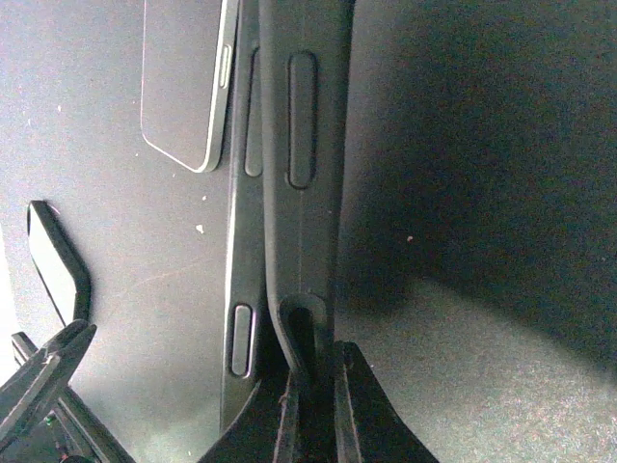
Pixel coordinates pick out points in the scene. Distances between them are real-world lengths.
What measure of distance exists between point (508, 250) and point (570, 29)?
5.4 centimetres

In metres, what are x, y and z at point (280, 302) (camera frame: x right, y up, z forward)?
(-0.004, -0.012, 0.063)

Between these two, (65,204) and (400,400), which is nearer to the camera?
(400,400)

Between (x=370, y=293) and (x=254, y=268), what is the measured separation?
0.246 feet

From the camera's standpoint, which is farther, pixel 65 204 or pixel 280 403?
pixel 65 204

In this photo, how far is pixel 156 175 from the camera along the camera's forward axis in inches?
8.96

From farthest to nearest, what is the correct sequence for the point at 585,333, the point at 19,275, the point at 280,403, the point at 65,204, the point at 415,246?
1. the point at 19,275
2. the point at 65,204
3. the point at 415,246
4. the point at 585,333
5. the point at 280,403

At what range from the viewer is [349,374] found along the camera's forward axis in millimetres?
73

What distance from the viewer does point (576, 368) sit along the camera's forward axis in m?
0.095

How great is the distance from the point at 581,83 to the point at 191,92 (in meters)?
0.153

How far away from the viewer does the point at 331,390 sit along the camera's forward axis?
69mm

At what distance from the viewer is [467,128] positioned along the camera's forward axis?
0.105 metres

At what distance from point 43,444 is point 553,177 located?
0.588 m

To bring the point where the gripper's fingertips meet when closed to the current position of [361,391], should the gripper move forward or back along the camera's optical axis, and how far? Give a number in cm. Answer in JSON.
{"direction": "back", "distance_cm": 2.8}

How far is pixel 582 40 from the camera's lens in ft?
0.279

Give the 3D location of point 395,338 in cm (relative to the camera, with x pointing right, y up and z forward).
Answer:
(3.2, -3.7, 13.1)

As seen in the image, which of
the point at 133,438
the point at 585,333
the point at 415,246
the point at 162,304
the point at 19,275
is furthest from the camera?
the point at 19,275

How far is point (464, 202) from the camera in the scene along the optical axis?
0.108 m

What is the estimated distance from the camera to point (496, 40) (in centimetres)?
9.6

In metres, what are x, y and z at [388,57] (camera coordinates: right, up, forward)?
(0.026, 0.055, 0.117)

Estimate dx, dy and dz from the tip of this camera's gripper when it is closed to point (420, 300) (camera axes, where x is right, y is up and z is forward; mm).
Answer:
(35, 11, 27)

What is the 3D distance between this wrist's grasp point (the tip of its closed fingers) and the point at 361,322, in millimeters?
48

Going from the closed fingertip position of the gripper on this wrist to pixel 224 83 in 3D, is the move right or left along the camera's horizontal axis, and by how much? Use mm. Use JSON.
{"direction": "left", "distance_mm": 38}

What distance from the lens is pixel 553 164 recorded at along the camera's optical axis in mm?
92

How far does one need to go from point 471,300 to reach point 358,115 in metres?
0.069

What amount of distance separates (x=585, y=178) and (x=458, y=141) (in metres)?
0.032

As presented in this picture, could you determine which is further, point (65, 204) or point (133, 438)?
point (65, 204)
